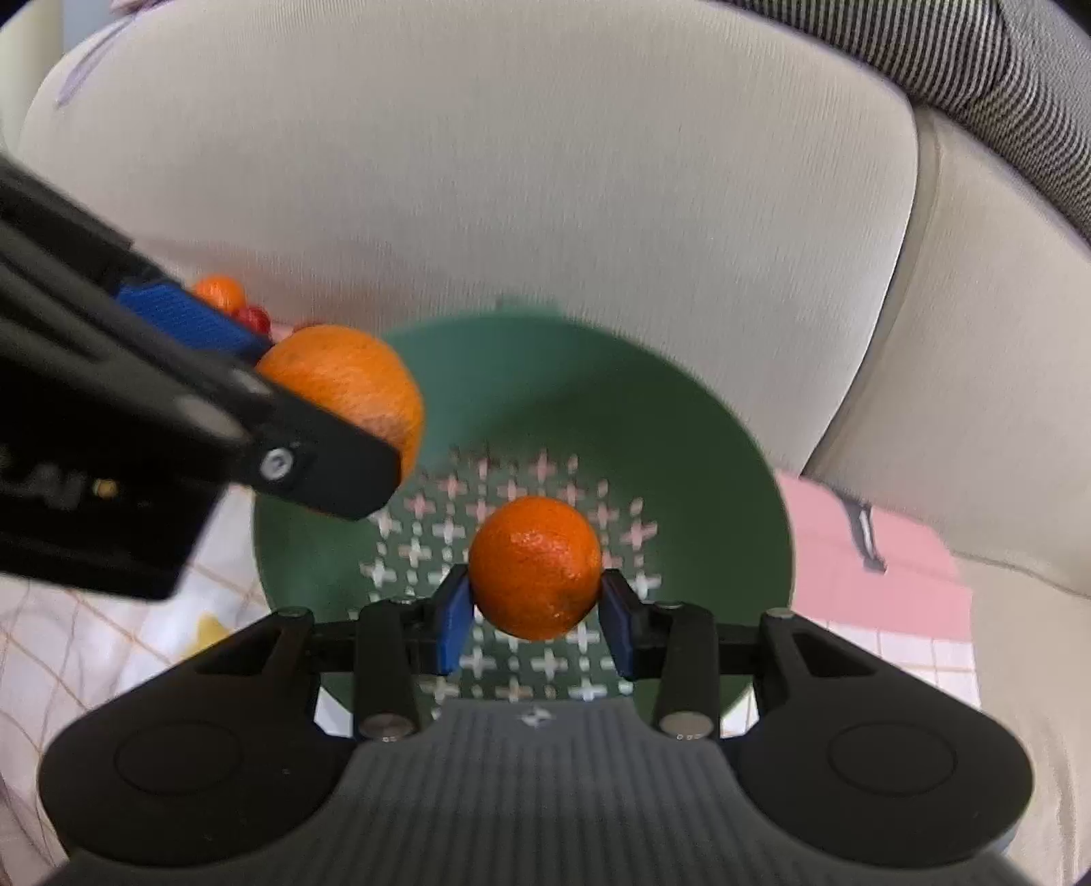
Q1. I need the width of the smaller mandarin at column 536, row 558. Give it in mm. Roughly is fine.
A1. About 34 millimetres.

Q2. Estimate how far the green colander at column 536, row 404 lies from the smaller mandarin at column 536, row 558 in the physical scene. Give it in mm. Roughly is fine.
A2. About 131 millimetres.

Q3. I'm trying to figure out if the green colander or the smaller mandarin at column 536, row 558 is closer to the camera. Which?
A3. The smaller mandarin.

